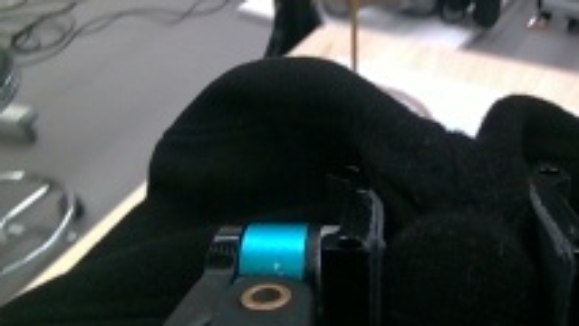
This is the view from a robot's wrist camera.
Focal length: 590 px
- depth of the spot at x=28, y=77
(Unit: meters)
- Roughly 2.058 m
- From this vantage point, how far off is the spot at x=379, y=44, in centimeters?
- Roughly 78.4 cm
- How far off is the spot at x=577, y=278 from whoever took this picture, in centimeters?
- Roughly 7.2 cm
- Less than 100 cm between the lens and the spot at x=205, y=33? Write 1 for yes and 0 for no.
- 0
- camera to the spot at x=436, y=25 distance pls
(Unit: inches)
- Roughly 85.0 in
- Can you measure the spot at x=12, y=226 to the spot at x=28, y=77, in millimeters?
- Roughly 883 mm
